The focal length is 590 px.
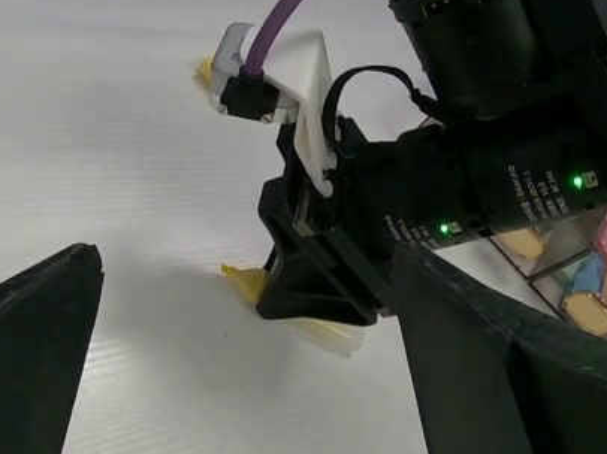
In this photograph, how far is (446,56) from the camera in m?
0.211

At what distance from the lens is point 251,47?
0.231 meters

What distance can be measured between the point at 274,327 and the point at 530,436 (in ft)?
0.963

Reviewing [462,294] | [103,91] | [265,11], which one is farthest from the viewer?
[265,11]

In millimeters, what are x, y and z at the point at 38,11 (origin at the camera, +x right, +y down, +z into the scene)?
(-185, -150, 387)

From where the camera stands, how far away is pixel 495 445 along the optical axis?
0.087 metres

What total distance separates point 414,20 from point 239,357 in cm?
21.6

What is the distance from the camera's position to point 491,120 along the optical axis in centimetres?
23.5

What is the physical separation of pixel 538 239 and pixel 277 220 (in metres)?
0.272

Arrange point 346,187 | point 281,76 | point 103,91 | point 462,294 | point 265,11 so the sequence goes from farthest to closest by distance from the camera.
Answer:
point 265,11 > point 103,91 > point 346,187 > point 281,76 > point 462,294

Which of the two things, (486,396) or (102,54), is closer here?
(486,396)

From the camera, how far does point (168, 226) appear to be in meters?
0.360

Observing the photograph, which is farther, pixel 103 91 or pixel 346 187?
pixel 103 91

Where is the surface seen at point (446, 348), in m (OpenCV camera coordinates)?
(0.025, 0.022, 0.108)

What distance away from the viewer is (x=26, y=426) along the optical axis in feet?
0.341

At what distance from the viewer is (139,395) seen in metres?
0.306

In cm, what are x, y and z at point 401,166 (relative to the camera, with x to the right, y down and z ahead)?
(4.2, -2.6, 25.4)

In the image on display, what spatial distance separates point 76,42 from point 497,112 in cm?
29.9

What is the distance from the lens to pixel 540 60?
0.203 meters

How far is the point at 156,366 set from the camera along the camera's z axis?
31.7 centimetres

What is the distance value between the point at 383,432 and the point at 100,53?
1.029ft

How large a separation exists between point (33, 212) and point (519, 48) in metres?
0.262

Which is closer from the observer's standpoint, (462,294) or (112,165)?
(462,294)
